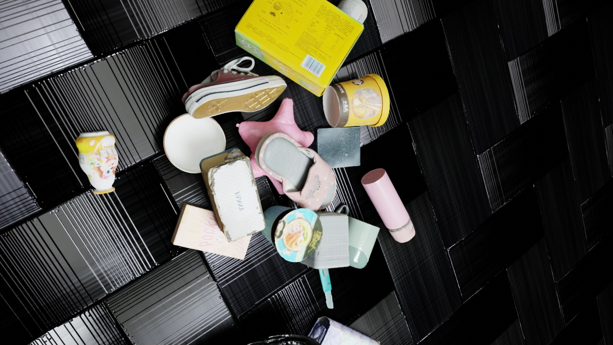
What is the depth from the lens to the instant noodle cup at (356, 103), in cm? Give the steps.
Edge pixels: (322, 100), (390, 100)
True size across the view ≈ 15.0 cm
Apparent size = 390 - 322 = 68 px
Focal length ≈ 440 px
Distance = focal length * true size / apparent size = 440 * 15.0 / 68 = 97.1 cm
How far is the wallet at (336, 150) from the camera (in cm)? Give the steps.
Edge pixels: (316, 147), (360, 147)
True size across the view ≈ 10.3 cm
Apparent size = 360 - 316 = 44 px
Distance = focal length * true size / apparent size = 440 * 10.3 / 44 = 103.0 cm
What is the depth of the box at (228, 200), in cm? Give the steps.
Edge pixels: (220, 152), (248, 235)
True size across the view ≈ 16.8 cm
Apparent size = sqrt((248 - 220)^2 + (235 - 152)^2) = 88 px
Distance = focal length * true size / apparent size = 440 * 16.8 / 88 = 84.0 cm
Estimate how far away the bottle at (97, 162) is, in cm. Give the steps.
Edge pixels: (93, 131), (104, 193)
True size across the view ≈ 11.0 cm
Apparent size = sqrt((104 - 93)^2 + (193 - 131)^2) = 63 px
Distance = focal length * true size / apparent size = 440 * 11.0 / 63 = 76.8 cm
